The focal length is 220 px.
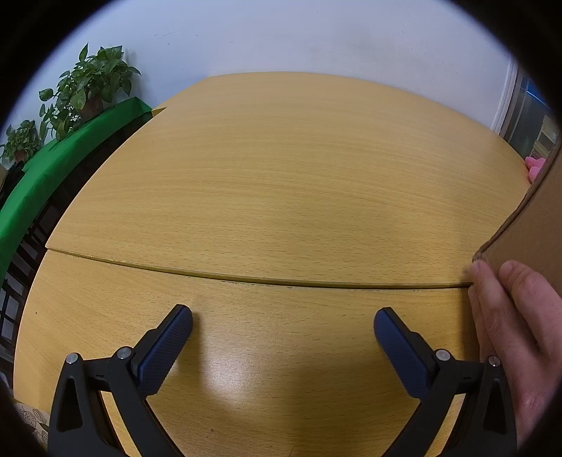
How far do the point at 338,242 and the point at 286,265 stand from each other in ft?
0.126

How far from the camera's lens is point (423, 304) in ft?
0.364

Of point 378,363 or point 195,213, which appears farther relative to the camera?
point 195,213

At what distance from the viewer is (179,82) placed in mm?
588

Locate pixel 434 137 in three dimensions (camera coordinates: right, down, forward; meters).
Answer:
(0.269, -0.183, 0.274)

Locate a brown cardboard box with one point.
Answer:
[534,225]

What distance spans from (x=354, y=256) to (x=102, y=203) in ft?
0.803

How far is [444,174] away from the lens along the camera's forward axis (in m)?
0.201

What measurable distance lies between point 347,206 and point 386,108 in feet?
1.118

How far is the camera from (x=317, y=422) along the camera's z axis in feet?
0.250

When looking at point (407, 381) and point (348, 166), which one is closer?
point (407, 381)

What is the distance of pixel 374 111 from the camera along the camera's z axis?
315 millimetres

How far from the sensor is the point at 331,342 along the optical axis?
0.334 feet

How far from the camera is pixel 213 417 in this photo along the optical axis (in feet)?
0.252

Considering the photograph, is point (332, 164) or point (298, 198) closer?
point (298, 198)

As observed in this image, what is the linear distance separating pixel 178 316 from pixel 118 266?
8.1cm

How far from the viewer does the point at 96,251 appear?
0.436 feet

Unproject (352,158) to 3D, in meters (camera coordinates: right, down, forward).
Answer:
(0.074, -0.086, 0.203)
